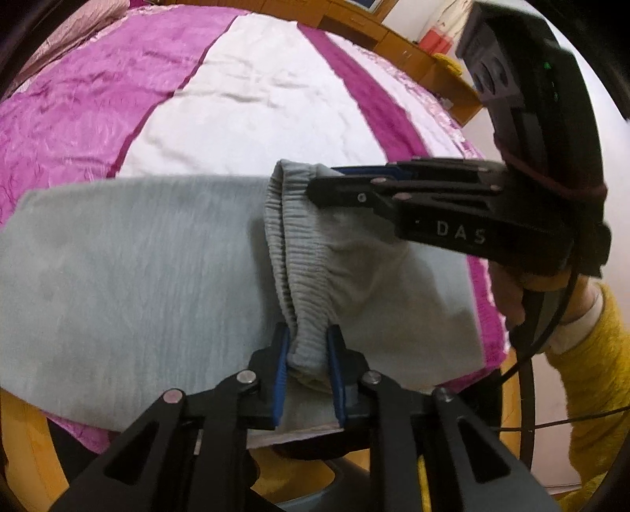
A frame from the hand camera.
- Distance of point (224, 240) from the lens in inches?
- I'd say 5.6 inches.
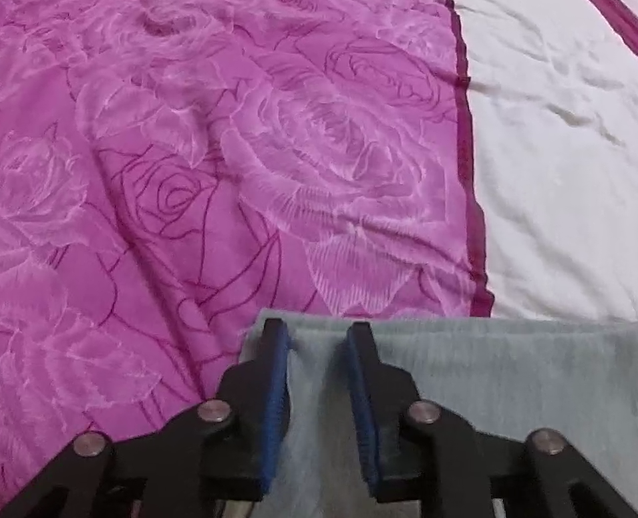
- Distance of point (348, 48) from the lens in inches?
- I'd say 8.8 inches.
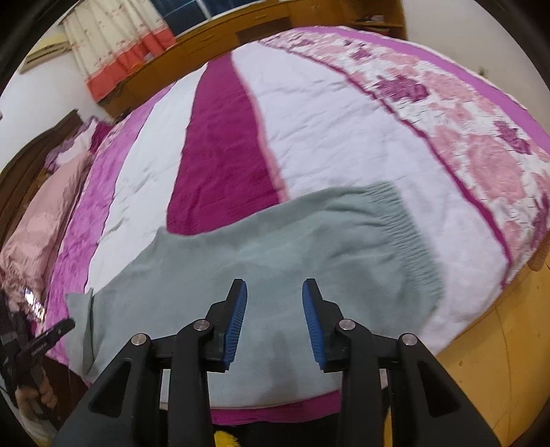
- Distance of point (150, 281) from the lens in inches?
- I'd say 9.5 inches.
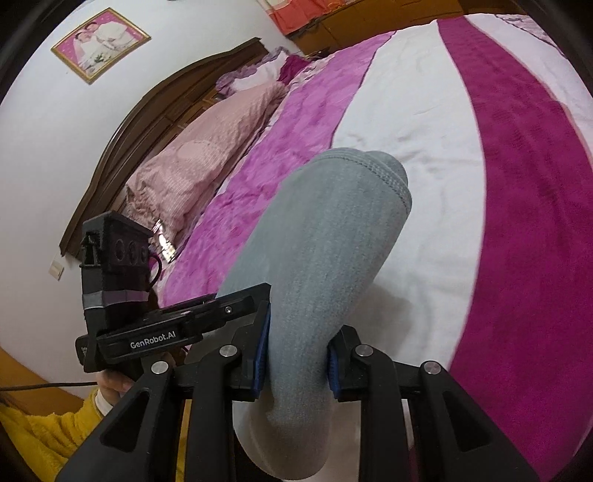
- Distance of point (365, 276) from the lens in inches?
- I'd say 4.0 inches.
